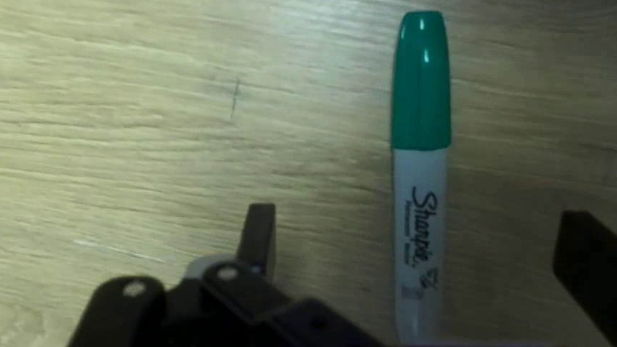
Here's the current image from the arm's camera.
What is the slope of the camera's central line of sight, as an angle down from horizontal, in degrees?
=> 78°
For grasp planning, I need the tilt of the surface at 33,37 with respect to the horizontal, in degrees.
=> 0°
